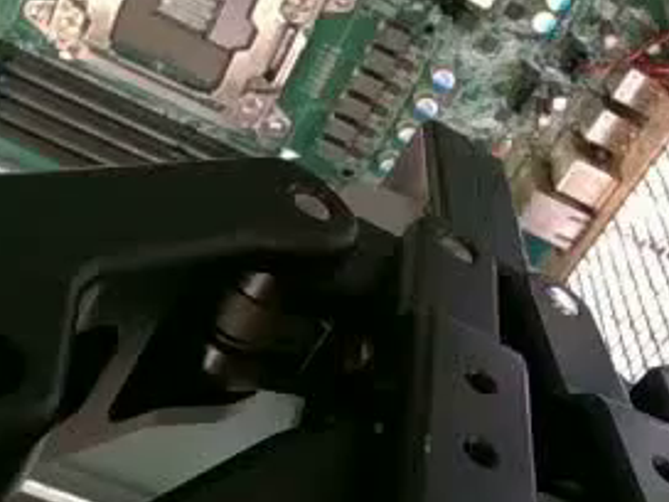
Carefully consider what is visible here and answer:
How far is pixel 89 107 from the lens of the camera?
1.206 feet

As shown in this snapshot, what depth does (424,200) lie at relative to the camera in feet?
0.445

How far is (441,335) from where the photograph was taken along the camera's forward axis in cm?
9.5

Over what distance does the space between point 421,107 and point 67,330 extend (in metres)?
0.283

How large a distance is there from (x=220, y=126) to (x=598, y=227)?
145 mm

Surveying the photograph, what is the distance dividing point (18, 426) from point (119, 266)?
0.074ft

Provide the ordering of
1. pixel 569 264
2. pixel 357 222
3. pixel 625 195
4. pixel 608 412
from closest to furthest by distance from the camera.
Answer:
pixel 608 412, pixel 357 222, pixel 625 195, pixel 569 264

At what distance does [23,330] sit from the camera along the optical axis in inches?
2.97

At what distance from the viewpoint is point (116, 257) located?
0.088 meters

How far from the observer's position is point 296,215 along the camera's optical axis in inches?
4.26

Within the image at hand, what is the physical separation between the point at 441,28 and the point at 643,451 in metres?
0.268

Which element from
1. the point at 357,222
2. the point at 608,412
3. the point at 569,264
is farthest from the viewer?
the point at 569,264

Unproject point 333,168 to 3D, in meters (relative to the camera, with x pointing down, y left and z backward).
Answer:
(-0.032, 0.000, -0.374)

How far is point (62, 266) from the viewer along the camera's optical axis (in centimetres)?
8.4

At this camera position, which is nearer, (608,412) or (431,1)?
(608,412)

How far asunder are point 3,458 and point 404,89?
0.981 ft

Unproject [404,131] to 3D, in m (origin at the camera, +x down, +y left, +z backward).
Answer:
(-0.044, -0.026, -0.357)

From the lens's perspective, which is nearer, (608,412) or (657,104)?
(608,412)

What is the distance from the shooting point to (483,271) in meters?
0.115

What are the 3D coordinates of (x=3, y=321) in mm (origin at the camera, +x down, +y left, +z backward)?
(5, 25, -75)

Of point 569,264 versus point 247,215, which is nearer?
point 247,215

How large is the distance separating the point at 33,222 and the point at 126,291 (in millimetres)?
10

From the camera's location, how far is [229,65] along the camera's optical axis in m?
0.352
